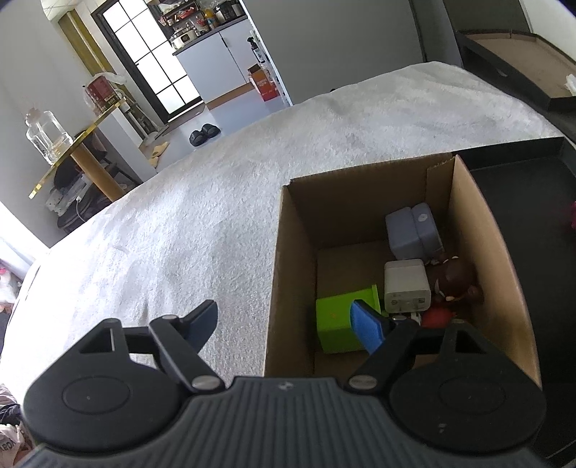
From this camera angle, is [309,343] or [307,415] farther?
[309,343]

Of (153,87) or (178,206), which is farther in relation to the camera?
(153,87)

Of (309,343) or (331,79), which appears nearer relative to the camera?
(309,343)

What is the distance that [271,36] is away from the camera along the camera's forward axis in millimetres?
1085

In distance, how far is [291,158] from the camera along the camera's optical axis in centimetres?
44.0

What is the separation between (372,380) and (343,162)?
0.360m

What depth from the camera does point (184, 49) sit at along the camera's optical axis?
188.2 cm

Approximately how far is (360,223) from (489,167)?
198 mm

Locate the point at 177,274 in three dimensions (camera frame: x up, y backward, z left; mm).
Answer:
(-50, -353, 150)

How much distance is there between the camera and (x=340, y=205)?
0.226 meters

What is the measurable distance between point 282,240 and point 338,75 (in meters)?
1.467

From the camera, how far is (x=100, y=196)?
1.183 metres

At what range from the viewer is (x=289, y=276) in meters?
0.185

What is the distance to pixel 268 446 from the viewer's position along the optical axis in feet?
0.128

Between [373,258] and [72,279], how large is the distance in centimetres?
70.5

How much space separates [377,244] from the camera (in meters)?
0.252

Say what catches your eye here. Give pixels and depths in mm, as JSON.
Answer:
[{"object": "cardboard box", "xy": [500, 259], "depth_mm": 121}]

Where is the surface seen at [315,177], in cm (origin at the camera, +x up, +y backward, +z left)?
(4.9, -20.8, -2.5)
